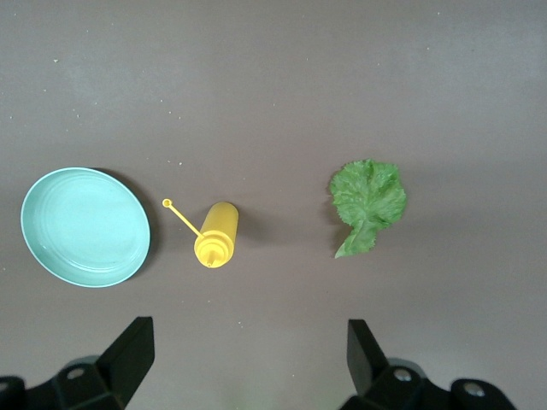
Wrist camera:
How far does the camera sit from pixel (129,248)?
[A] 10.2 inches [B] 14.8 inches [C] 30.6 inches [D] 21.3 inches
D
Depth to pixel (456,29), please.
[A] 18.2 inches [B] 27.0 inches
A
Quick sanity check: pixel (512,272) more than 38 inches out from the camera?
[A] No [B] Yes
A
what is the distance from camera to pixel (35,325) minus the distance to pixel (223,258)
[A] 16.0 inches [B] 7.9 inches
B
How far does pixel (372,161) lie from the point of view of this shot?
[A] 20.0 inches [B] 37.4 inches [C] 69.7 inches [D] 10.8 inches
A
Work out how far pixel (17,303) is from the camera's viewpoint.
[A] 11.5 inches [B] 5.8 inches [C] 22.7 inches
C
